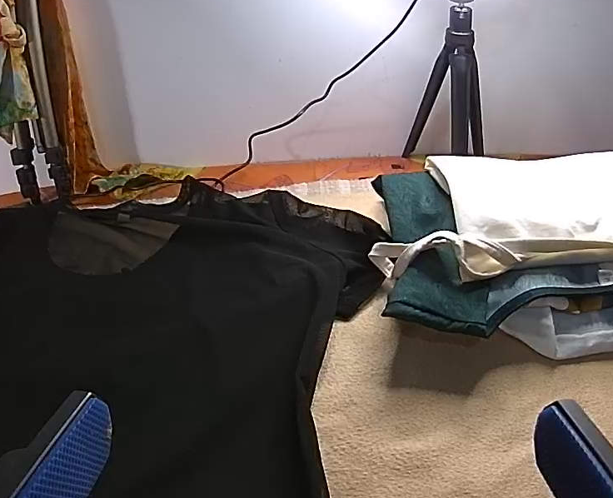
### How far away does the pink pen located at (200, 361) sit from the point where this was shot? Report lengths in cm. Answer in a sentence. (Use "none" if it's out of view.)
none

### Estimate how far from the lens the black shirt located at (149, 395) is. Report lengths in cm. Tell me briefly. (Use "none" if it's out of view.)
30.1 centimeters.

